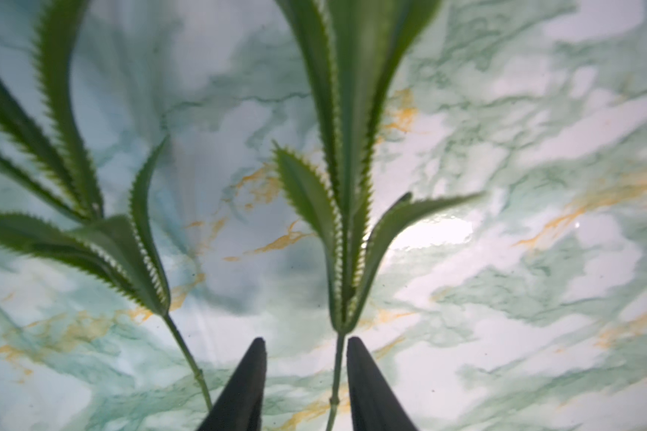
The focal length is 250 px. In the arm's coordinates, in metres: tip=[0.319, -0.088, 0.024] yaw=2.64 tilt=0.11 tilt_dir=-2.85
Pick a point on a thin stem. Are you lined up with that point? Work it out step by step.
Thin stem: at (336, 371)
Where the gripper would land: (299, 318)
Error right in the image ≈ 0.018 m
Error up in the image ≈ -0.035 m
Image right, in the arm's axes = (cos(yaw), sin(yaw)) = (cos(2.64), sin(2.64)) = (-0.877, 0.481)
Image up, in the arm's axes = (-sin(yaw), cos(yaw)) = (-0.481, -0.877)
Move = error right × image right + error up × image up = 0.018 × (-0.877, 0.481) + (-0.035) × (-0.481, -0.877) = (0.001, 0.039) m
Target = tip + move = (0.319, -0.088) + (0.001, 0.039) = (0.320, -0.049) m
Length of the move = √(0.001² + 0.039²) = 0.039 m
Lined up (within 0.02 m)? 0.039 ≥ 0.02, so no
